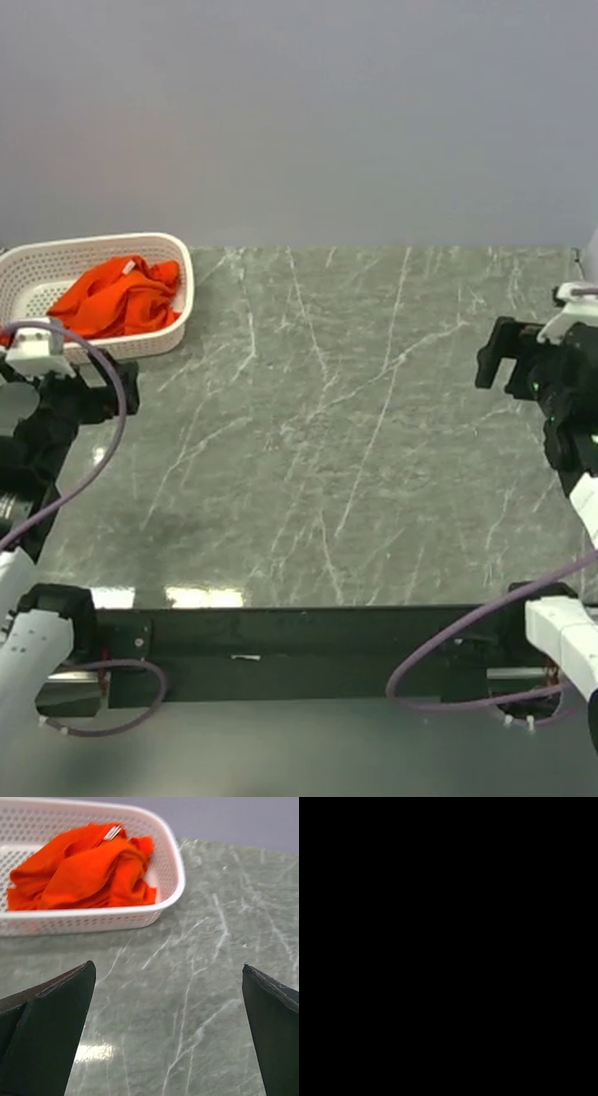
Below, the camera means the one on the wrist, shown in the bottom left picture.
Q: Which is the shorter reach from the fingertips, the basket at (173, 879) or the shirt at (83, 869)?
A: the shirt
